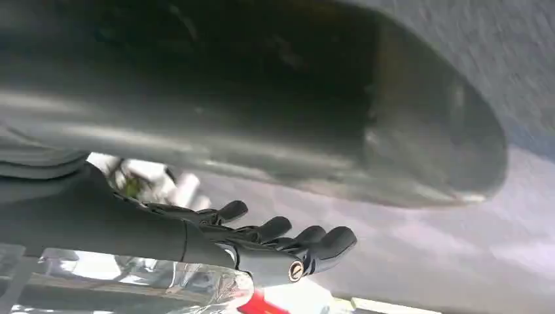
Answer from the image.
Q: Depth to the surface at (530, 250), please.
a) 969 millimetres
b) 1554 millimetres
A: b
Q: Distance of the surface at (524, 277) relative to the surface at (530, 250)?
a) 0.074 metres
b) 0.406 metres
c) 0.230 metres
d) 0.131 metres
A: b
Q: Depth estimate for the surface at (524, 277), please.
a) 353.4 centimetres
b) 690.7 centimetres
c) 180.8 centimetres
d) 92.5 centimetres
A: c
